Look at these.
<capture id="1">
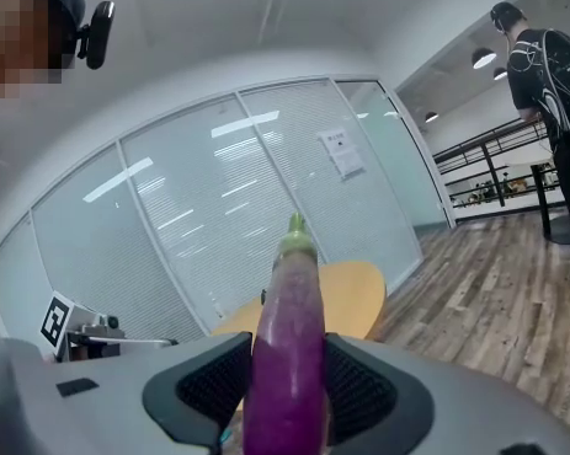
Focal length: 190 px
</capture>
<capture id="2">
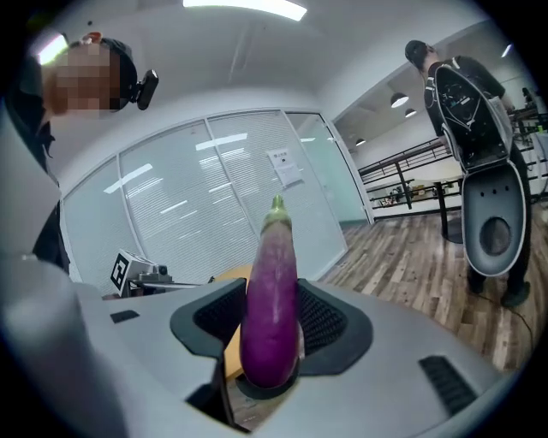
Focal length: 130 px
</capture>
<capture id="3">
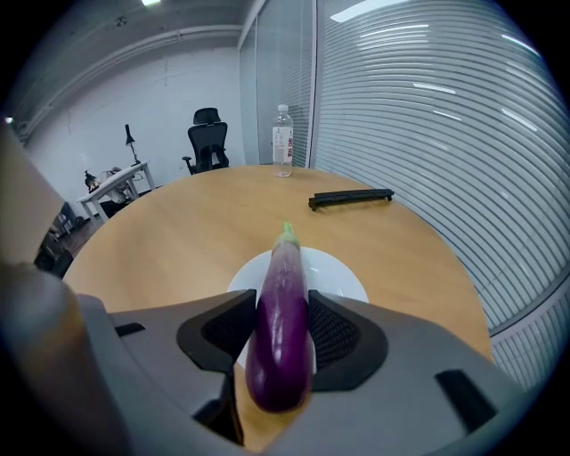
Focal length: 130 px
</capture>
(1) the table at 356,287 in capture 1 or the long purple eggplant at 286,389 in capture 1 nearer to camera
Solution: the long purple eggplant
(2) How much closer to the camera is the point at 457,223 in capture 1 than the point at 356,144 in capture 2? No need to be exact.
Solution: 0.9 m
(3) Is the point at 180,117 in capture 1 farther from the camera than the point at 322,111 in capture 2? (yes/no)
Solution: no
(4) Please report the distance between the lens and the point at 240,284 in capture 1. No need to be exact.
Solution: about 1.3 m
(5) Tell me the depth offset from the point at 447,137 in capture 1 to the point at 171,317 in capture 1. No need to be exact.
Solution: about -1.7 m
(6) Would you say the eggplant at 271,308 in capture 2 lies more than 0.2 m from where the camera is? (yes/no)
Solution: no
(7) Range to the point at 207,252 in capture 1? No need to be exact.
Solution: about 1.3 m
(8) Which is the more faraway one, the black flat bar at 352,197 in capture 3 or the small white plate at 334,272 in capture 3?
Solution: the black flat bar
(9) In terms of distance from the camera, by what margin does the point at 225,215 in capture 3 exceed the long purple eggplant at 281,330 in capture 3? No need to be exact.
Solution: about 0.2 m
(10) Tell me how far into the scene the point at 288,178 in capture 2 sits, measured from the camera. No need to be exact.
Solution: about 1.6 m
